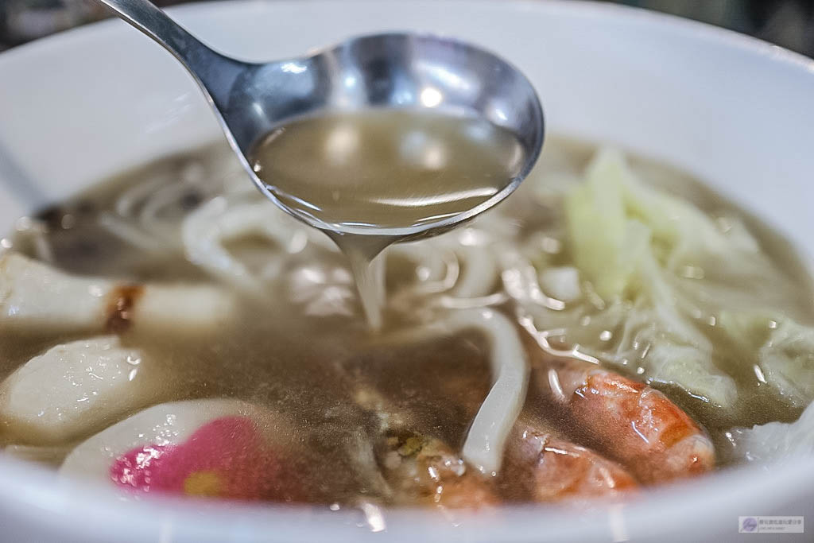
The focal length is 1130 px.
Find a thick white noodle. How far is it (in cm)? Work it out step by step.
Pixel: (502, 380)
Opposite edges: (473, 308), (499, 468)
Size in the image = sqrt((499 - 473)^2 + (468 - 308)^2) = 162 px
Physical size: about 3.3 cm
Depth = focal length * physical size / size in the image = 1130 * 3.3 / 162 = 23.0 cm
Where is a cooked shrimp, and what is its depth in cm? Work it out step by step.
Pixel: (628, 420)
Opposite edges: (538, 370), (709, 470)
Size in the image = sqrt((709 - 538)^2 + (470 - 370)^2) = 198 px
Physical size: about 3.8 cm
Depth = focal length * physical size / size in the image = 1130 * 3.8 / 198 = 21.7 cm
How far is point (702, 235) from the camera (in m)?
0.268
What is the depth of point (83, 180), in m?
0.287
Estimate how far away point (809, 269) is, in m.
0.258
